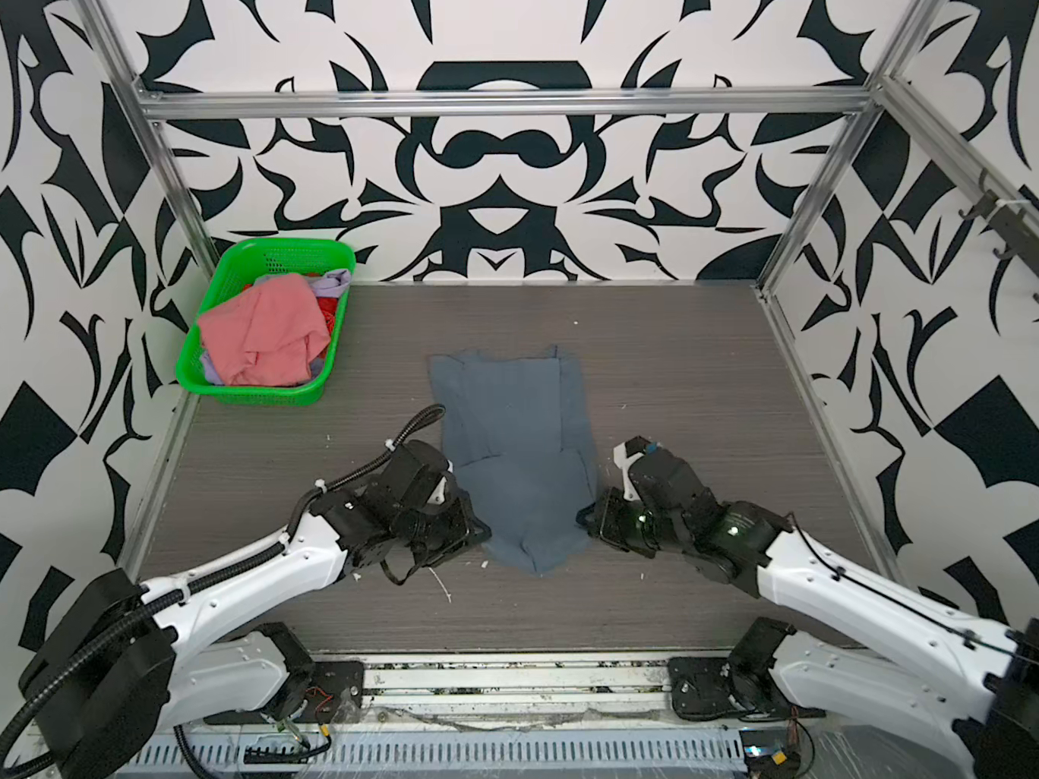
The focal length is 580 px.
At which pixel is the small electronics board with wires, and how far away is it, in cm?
(768, 757), 71.9 cm
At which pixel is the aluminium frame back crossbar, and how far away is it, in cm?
(702, 95), 97.9 cm
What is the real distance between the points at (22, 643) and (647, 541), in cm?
78.1
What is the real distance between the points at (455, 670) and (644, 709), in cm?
25.0
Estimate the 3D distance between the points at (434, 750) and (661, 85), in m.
1.032
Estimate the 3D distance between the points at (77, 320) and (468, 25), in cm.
72.5
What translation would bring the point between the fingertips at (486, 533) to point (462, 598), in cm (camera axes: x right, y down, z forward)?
-3.5, 10.5, 2.9
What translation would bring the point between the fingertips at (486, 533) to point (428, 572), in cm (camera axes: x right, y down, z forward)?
-8.5, 7.5, 4.8
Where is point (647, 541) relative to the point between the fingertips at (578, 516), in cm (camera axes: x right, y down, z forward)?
5.8, -1.0, -13.2
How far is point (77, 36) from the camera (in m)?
0.833
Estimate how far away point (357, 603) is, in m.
0.844
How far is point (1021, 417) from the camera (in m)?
0.701
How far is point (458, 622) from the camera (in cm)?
81.1
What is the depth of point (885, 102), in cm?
89.8
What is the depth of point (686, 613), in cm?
81.9
